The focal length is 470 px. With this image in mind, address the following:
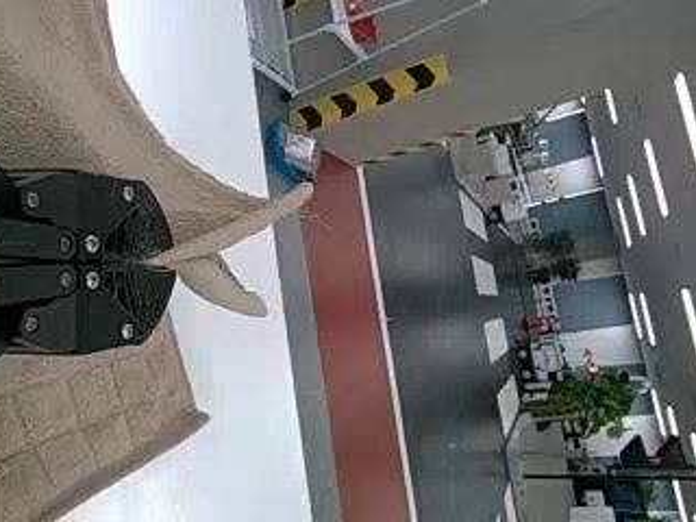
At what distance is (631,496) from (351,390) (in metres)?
12.317

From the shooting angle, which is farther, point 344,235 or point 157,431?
point 344,235

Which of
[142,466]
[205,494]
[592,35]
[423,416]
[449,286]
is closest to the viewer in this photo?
[142,466]

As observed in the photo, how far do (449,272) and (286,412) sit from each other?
489.5cm

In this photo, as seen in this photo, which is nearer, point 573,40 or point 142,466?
point 142,466

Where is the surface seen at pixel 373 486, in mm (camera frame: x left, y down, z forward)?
(-130, 1194, 2502)

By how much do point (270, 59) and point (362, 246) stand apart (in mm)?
1299

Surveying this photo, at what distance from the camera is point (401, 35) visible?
2104 mm

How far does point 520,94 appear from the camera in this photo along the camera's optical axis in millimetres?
2371

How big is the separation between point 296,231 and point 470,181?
18.657ft

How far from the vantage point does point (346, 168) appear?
3.056 m

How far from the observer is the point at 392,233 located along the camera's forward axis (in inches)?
144.78

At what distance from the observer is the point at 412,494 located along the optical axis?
2983mm

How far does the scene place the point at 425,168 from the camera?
17.040 ft

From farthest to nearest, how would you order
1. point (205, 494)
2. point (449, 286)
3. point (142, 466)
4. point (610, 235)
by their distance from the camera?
1. point (610, 235)
2. point (449, 286)
3. point (205, 494)
4. point (142, 466)

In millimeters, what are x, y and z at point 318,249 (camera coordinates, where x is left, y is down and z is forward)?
(156, -62, 2469)

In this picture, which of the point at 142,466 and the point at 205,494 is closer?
the point at 142,466

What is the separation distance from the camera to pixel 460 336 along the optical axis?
5134 millimetres

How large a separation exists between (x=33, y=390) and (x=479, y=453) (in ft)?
17.144

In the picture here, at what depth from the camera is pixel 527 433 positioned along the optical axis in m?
7.584

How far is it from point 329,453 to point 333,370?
0.397m

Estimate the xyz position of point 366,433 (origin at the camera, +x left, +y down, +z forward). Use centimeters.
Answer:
(-9.7, 93.5, 255.5)

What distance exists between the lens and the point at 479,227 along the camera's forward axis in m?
8.142
